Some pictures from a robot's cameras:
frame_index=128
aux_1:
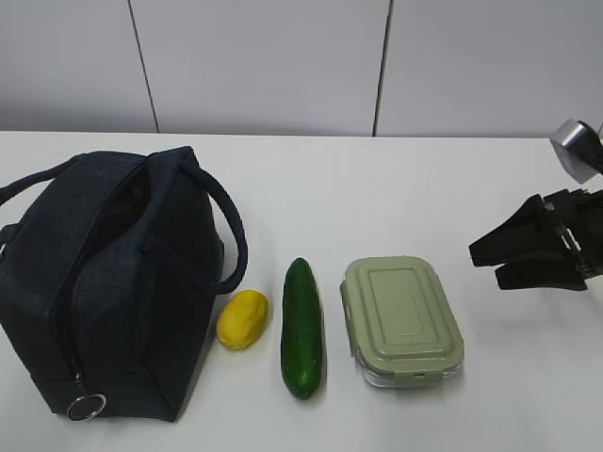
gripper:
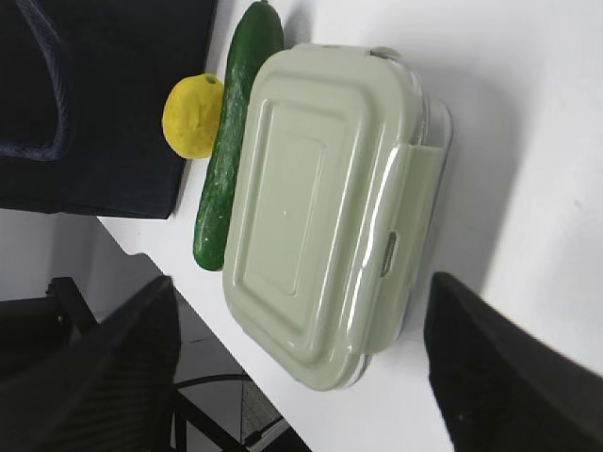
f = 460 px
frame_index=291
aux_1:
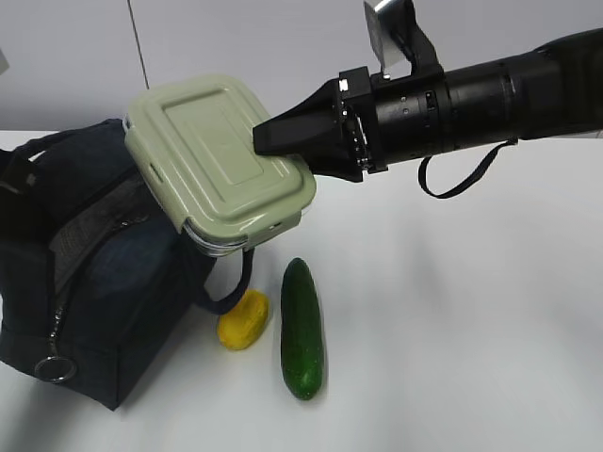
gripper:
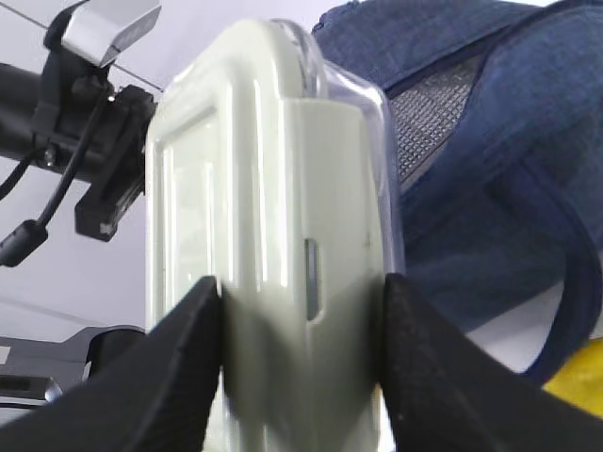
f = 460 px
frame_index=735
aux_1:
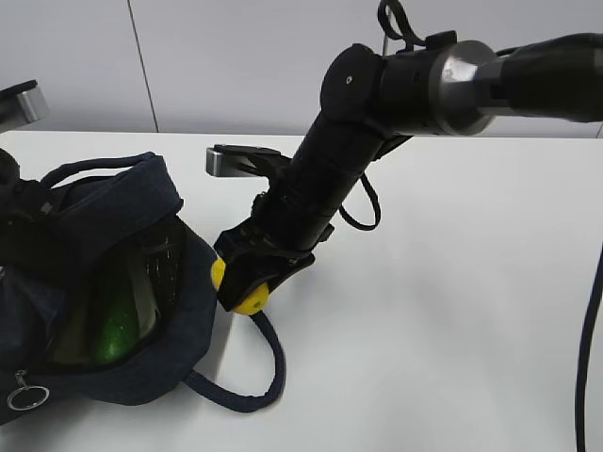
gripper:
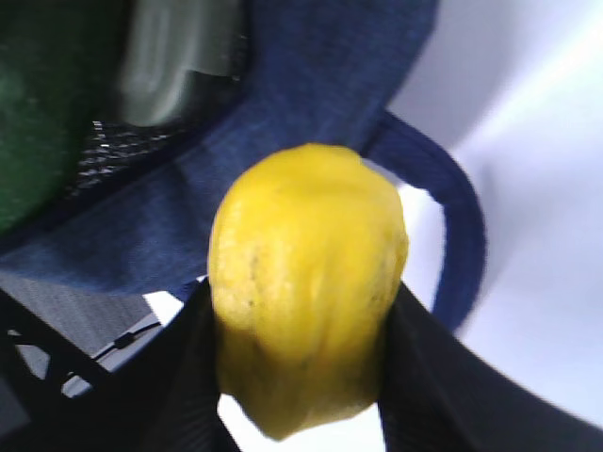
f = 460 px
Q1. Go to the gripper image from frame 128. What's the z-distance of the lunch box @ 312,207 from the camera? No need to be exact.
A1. 198 millimetres

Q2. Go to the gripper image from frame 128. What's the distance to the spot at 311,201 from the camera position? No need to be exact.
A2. 198 millimetres

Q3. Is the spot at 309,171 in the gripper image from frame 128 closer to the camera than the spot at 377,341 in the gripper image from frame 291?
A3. no

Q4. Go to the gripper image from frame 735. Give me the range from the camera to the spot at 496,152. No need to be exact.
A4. 164 millimetres

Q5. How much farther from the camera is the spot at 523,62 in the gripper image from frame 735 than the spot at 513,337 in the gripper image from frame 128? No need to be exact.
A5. 69 millimetres

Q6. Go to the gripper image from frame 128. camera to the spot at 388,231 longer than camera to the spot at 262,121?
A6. no

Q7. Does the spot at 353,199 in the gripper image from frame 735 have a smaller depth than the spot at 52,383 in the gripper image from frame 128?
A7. no

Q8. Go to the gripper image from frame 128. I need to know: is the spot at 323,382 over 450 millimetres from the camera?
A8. no

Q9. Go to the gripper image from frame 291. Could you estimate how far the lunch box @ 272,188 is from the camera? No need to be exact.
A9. 95 millimetres

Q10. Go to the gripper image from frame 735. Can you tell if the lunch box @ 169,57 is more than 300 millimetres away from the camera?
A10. no

